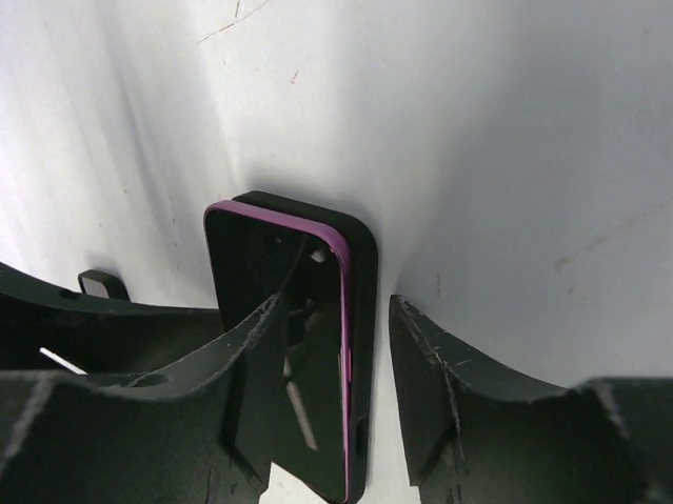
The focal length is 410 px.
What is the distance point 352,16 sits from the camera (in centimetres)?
12.5

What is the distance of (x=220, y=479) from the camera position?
74 millimetres

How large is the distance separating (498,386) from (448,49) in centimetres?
8.7

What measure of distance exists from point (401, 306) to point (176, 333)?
14.0cm

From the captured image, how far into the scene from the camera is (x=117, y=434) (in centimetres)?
4.6

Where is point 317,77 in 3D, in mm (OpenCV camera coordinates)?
(-6, -60, 141)

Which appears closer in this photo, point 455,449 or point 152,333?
point 455,449

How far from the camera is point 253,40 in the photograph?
155 millimetres

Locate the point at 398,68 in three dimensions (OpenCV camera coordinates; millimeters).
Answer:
(18, -54, 120)

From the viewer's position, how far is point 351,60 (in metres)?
0.13

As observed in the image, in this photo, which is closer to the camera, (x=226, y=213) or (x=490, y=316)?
(x=490, y=316)

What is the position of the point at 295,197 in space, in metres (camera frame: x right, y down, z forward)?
(-0.017, -0.022, 0.167)

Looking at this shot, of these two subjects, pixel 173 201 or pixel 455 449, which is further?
pixel 173 201

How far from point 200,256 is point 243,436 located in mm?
160

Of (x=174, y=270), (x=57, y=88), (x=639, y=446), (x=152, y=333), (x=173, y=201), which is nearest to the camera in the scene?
(x=639, y=446)

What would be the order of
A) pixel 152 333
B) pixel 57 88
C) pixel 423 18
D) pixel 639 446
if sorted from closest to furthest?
pixel 639 446 → pixel 423 18 → pixel 152 333 → pixel 57 88

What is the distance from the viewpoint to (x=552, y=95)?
0.317 ft

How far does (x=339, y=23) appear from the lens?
0.422ft

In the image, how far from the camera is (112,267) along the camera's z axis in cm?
33.6

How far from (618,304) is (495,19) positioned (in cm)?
7.7

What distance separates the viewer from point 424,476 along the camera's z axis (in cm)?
9.3

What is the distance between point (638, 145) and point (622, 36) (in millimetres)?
23

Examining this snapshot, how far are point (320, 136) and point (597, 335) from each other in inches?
4.19
